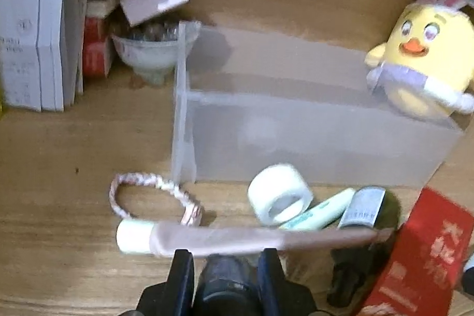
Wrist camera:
> After mirroring the image left-to-right, is the dark bottle at <375, 207> on the right or left side?
left
> If a text caption were centered exactly between the white tape roll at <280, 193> and the dark bottle at <375, 207>, on which side of the caption would the white tape roll be: left or right?
left
